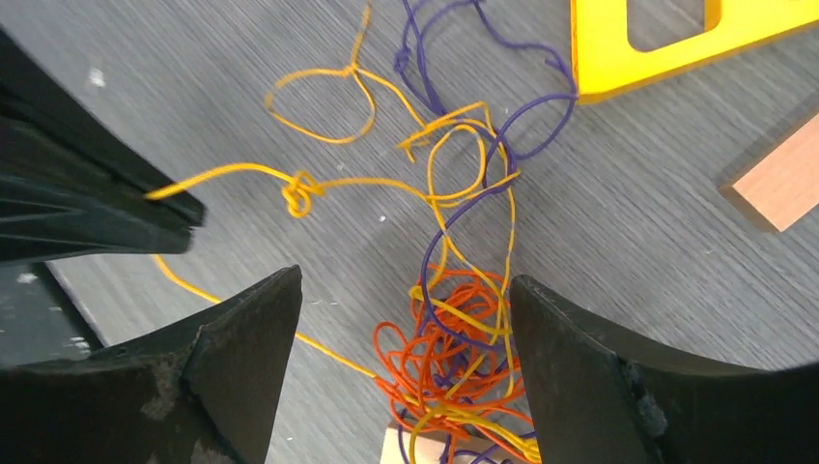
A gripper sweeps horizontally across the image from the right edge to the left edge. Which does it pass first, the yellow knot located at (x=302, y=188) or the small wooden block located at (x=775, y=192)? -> The small wooden block.
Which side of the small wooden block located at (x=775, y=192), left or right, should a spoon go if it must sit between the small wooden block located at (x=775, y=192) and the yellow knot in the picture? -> Left.
